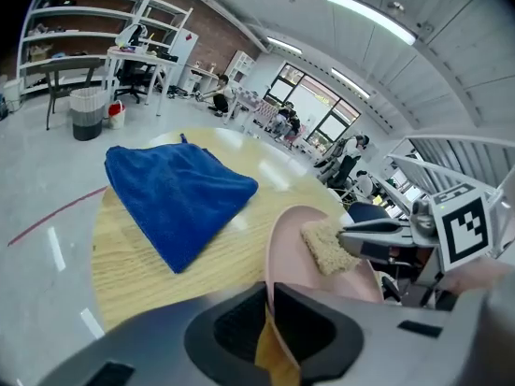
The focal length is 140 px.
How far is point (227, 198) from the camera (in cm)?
15.8
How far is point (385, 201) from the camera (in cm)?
309.7
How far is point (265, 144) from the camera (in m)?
0.418
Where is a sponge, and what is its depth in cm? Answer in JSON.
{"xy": [326, 245], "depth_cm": 17.4}
